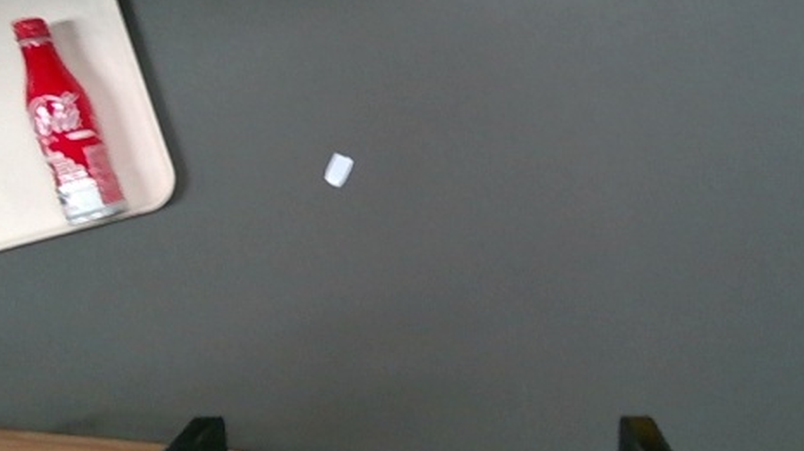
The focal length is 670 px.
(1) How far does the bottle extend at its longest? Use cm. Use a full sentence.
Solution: The maximum extent of the bottle is roughly 19.2 cm.
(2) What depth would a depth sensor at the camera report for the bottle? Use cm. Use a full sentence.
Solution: From the viewpoint of this photo, the bottle is 60.1 cm away.
